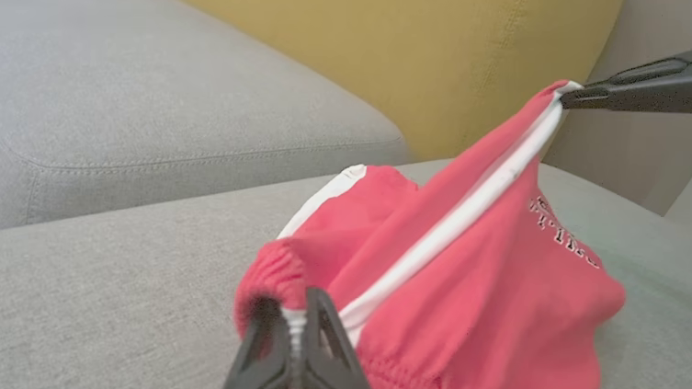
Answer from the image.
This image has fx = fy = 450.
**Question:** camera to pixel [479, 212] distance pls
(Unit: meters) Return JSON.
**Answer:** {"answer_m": 0.173}

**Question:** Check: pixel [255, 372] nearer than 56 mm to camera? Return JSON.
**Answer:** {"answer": false}

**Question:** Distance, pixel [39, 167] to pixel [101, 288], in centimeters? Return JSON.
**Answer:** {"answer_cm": 25.3}

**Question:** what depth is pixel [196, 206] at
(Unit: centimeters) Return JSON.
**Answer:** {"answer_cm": 31.4}

